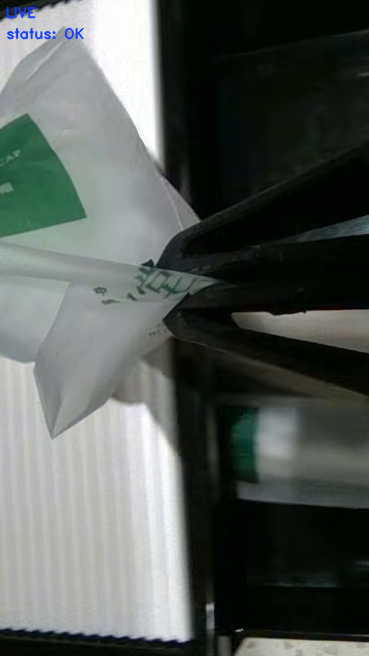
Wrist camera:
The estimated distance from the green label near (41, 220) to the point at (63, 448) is 0.096 m.
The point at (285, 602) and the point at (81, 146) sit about 0.162 m from each other.
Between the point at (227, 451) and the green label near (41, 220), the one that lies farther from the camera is the point at (227, 451).
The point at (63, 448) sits 0.204 m from the camera.
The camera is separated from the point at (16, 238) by 0.127 m.
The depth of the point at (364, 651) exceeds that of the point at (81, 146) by 0.093 m.
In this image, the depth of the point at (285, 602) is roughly 0.217 m.
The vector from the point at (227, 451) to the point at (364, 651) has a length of 0.089 m.
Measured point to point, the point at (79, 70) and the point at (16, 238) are 0.042 m apart.
